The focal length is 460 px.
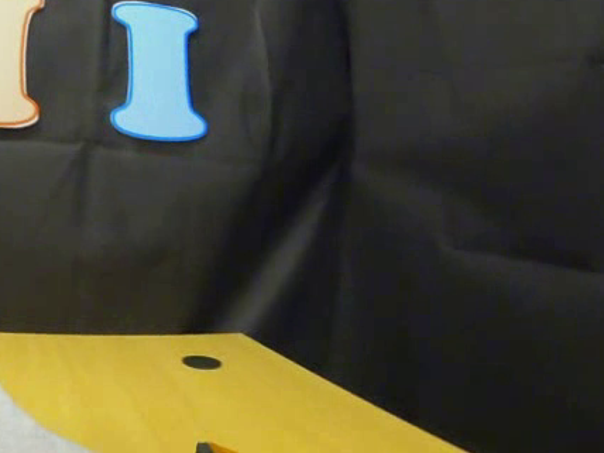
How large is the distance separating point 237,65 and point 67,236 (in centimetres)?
49.6

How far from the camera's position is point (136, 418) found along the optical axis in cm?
37.3

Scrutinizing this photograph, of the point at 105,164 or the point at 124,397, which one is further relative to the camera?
the point at 105,164

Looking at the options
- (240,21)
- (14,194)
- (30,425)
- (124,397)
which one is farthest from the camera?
(240,21)

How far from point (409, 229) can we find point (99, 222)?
56.1 centimetres

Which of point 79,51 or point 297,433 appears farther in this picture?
point 79,51

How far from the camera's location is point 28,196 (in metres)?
0.580

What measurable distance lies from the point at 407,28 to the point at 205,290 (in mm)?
751

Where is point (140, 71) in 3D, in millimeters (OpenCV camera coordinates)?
(-252, -305, 698)

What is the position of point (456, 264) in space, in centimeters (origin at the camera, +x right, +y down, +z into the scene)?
(28.8, 6.8, 77.9)

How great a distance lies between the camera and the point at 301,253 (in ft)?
2.864

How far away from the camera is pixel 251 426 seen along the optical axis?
1.359 feet

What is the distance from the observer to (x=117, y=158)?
671mm

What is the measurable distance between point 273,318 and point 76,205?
17.22 inches

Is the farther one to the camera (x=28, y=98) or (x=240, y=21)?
(x=240, y=21)

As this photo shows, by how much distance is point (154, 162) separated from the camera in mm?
710

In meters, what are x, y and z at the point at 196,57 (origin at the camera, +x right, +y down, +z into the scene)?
(-0.167, -0.357, 0.777)

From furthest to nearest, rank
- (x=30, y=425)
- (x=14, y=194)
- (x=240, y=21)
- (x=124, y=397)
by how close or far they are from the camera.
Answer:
(x=240, y=21), (x=14, y=194), (x=124, y=397), (x=30, y=425)

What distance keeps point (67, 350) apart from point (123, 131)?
40.4 centimetres

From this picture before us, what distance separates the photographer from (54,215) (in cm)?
60.6

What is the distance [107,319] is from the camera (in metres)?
0.669

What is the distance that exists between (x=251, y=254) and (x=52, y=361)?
1.448 feet

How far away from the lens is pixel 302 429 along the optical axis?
16.88 inches
